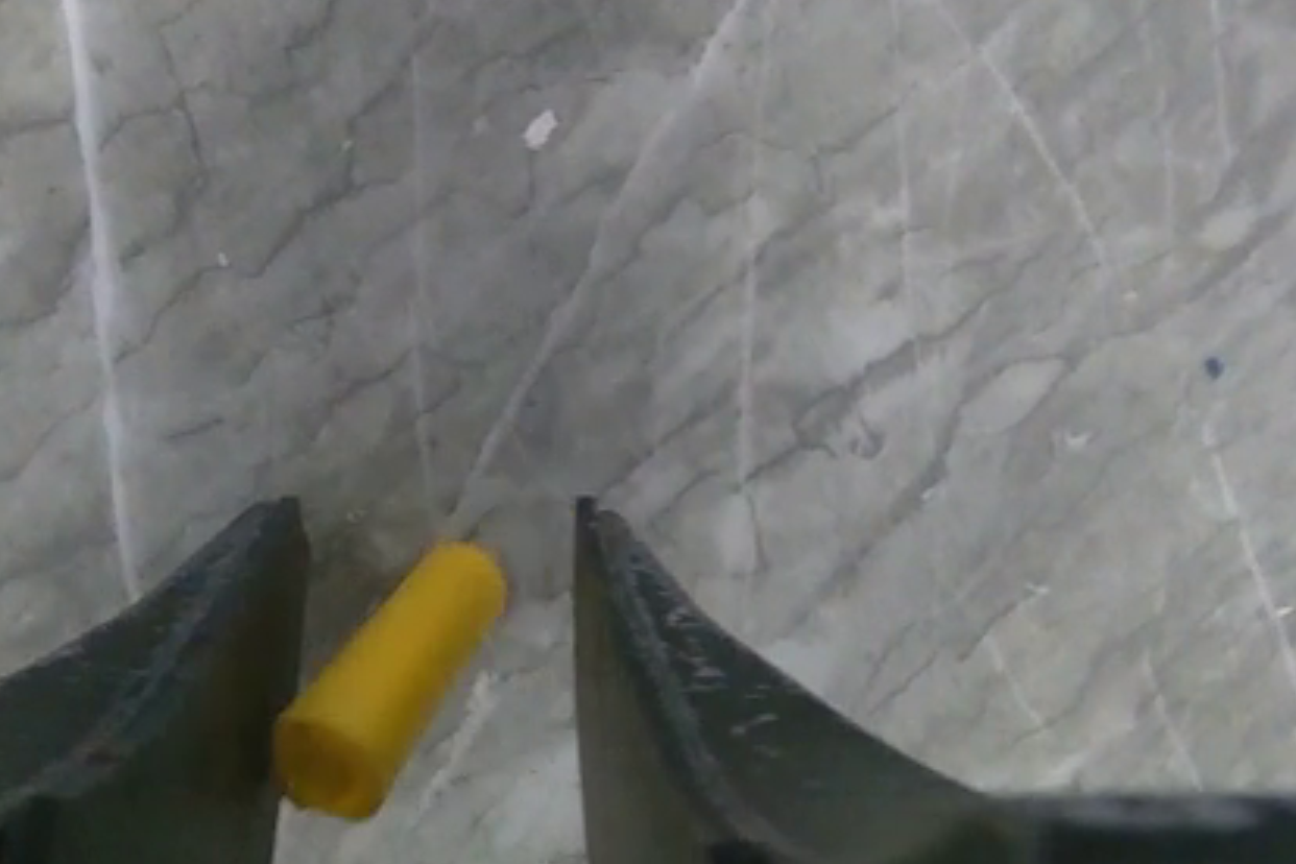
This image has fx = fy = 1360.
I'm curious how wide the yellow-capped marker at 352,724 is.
1.0 centimeters
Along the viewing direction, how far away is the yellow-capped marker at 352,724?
12.6 centimeters
